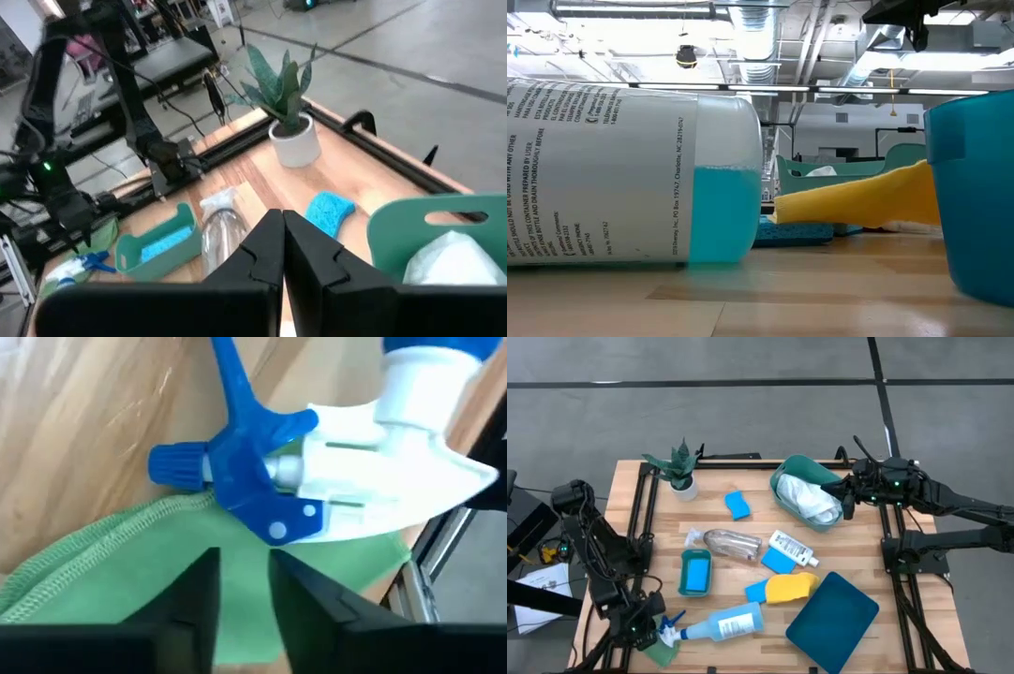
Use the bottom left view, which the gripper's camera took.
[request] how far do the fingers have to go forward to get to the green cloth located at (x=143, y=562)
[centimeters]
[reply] 0.6 centimeters
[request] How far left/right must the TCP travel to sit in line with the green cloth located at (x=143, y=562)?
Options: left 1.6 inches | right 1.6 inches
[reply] left 1.6 inches
